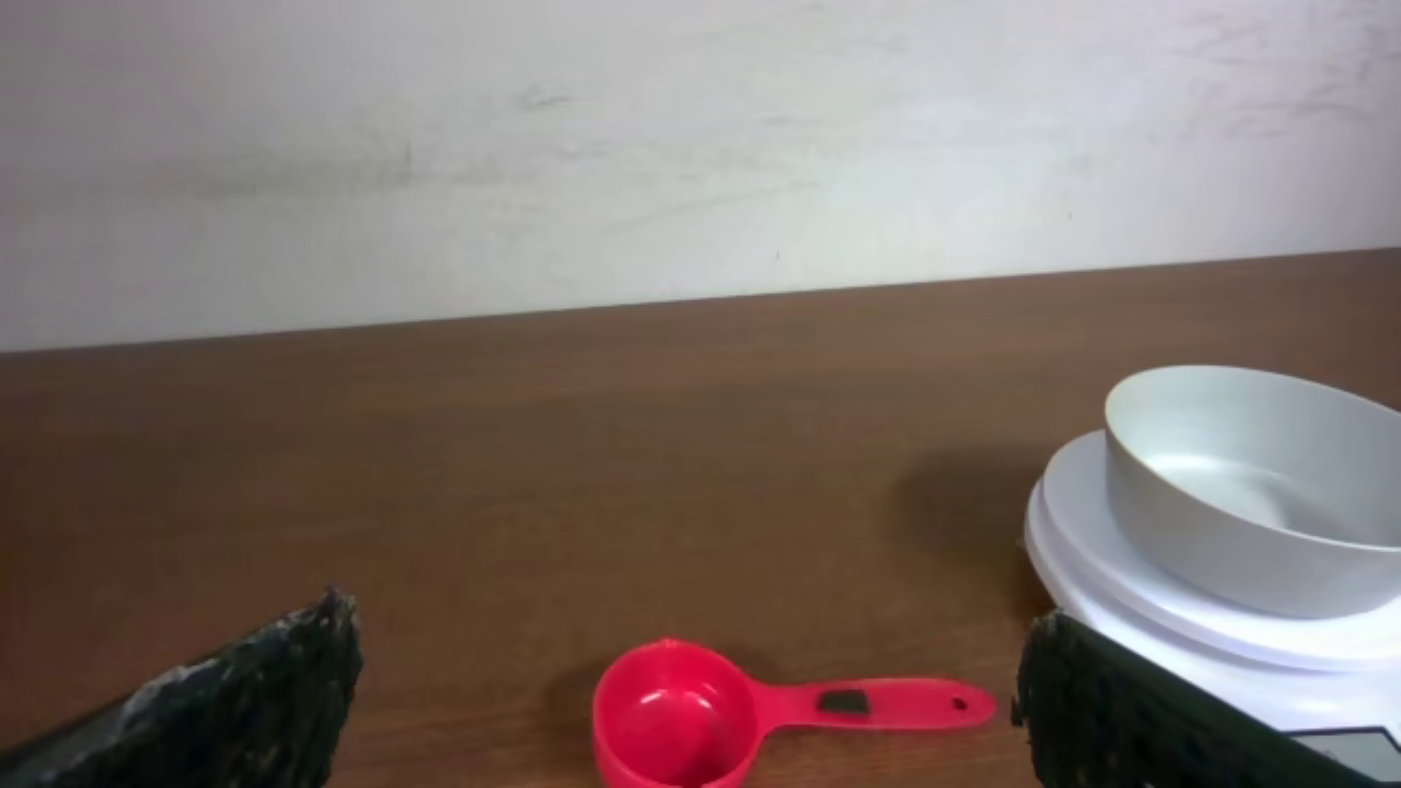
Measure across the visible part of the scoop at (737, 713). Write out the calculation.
Physical span ≈ 14.9 cm
Opposite edges: (594, 713), (992, 713)
Span in the image = 992 - 594 = 398 px
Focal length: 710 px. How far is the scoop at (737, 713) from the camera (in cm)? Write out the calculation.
Depth = focal length · physical span / span in the image = 710 · 14.9 / 398 = 26.6 cm
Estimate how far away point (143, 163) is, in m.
0.522
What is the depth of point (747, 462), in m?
0.414
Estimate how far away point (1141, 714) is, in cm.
7.3
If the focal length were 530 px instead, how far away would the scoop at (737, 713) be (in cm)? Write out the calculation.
Depth = focal length · physical span / span in the image = 530 · 14.9 / 398 = 19.8 cm
